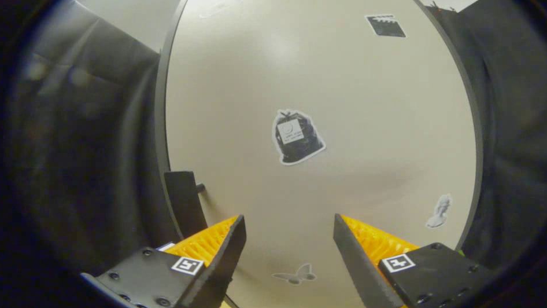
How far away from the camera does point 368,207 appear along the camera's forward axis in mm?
129

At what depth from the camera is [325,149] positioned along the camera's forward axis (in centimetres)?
13.9

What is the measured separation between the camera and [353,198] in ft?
0.44

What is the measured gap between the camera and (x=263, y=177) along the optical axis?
0.15 m

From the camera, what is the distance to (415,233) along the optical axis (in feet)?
0.38

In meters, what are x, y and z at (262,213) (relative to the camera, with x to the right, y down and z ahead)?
(-0.010, 0.058, 0.155)

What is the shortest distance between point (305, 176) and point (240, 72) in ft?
0.40

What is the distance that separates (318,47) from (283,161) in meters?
0.12

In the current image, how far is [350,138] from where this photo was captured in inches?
5.24

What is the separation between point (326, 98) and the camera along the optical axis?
5.42 inches

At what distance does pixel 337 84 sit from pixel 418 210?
139 millimetres

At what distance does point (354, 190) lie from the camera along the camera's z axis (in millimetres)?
133

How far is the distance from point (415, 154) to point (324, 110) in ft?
0.28

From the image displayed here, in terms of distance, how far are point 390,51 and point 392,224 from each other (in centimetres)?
17.1

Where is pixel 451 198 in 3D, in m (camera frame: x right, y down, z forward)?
(0.151, 0.049, 0.105)

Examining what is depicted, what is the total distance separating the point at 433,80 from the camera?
4.24 inches

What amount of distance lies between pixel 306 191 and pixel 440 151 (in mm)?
119

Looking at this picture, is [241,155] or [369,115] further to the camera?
[241,155]

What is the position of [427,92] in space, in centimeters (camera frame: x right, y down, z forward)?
(12.7, -5.7, 11.1)
